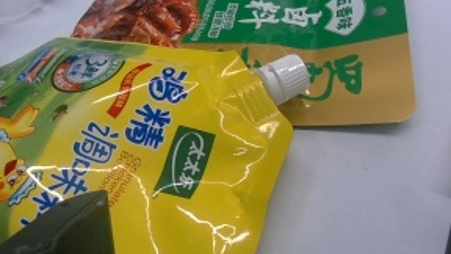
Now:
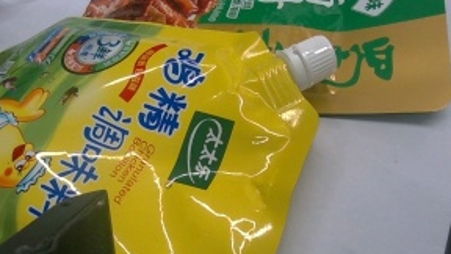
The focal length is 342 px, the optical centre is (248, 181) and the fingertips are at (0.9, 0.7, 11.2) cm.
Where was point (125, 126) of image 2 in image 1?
[113, 141]
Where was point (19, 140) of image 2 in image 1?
[11, 156]
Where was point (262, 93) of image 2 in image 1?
[240, 107]
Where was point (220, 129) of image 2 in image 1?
[202, 142]
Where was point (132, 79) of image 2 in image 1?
[119, 96]
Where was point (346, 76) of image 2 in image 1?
[320, 90]
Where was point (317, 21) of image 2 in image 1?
[292, 40]
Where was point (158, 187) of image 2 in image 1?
[145, 197]
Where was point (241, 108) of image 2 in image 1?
[222, 122]
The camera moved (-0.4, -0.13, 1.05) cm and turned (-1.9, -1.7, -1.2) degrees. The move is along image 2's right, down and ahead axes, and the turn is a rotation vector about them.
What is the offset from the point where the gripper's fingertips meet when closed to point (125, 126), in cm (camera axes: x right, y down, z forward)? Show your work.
In image 1: (113, 141)
Lens distortion: small
Without the rotation = (113, 141) rotated by (1.9, 1.7, 1.2) degrees = (125, 127)
Shift in y = 127 - 126 = 1 px, too small to triangulate
Depth by eye ≈ 14.8 cm
Right of the camera = (x - centre x) · depth / focal length = (125 - 248) · 14.8 / 342 = -5.3 cm
Down from the camera = (y - centre y) · depth / focal length = (126 - 181) · 14.8 / 342 = -2.4 cm
From the fingertips = (right, down, depth) - fingertips = (-5.3, -2.4, 14.8) - (0.9, 0.7, 11.2) = (-6.2, -3.1, 3.6) cm
Would the fingertips close on that exact spot? no
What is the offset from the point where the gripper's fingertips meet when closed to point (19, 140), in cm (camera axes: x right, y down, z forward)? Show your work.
In image 1: (11, 156)
Lens distortion: small
Without the rotation = (11, 156) rotated by (1.9, 1.7, 1.2) degrees = (26, 140)
Shift in x = 26 - 19 = 7 px, too small to triangulate
Depth by eye ≈ 15.4 cm
Right of the camera = (x - centre x) · depth / focal length = (19 - 248) · 15.4 / 342 = -10.3 cm
Down from the camera = (y - centre y) · depth / focal length = (140 - 181) · 15.4 / 342 = -1.8 cm
From the fingertips = (right, down, depth) - fingertips = (-10.3, -1.8, 15.4) - (0.9, 0.7, 11.2) = (-11.2, -2.5, 4.2) cm
Would the fingertips close on that exact spot? no
